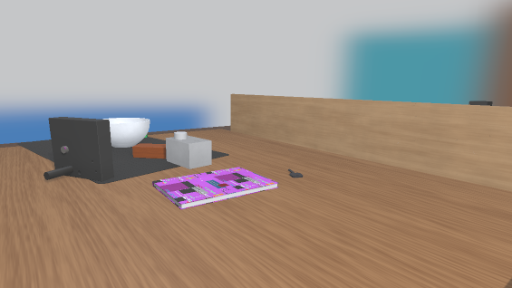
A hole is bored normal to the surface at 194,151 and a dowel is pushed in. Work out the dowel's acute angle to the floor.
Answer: 0°.
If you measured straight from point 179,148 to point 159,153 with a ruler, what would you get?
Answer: 9.6cm.
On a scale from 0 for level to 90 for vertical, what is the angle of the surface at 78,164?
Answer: 90°.
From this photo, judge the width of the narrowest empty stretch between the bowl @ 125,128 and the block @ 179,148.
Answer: 17.4cm.
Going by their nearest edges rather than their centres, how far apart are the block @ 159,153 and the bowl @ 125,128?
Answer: 6.8cm.
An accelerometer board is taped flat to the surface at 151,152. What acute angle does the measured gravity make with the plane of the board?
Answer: 0°.
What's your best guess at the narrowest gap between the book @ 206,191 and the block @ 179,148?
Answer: 6.6cm.
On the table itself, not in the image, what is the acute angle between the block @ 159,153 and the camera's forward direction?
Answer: 87°.
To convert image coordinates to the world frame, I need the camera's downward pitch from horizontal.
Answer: 11°.
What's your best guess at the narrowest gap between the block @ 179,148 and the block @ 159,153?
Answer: 2.0cm.
